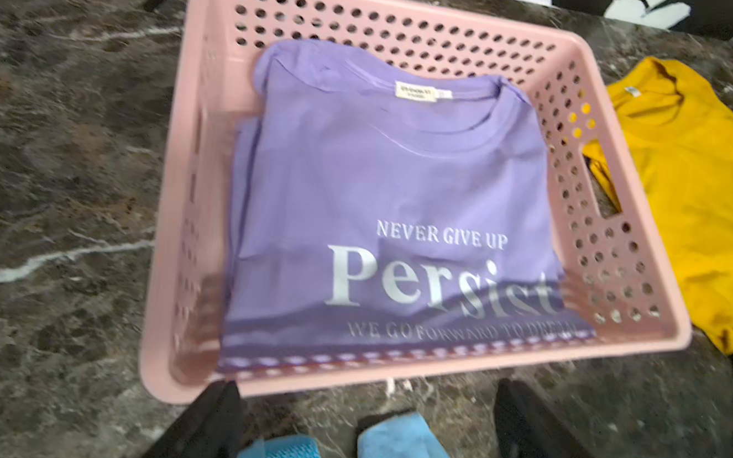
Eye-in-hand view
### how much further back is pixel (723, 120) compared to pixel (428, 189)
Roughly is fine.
My estimate is 152 mm.

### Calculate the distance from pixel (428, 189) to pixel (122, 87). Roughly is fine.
Around 255 mm.

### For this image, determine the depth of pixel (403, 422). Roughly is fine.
I'd say 273 mm.

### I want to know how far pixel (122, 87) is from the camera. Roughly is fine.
Depth: 283 mm.

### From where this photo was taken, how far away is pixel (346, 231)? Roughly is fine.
It's roughly 277 mm from the lens.

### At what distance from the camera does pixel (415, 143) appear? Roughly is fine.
Maybe 320 mm.

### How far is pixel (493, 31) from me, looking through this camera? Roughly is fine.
I'd estimate 309 mm.

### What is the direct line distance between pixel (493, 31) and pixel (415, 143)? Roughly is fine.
They're about 115 mm apart.

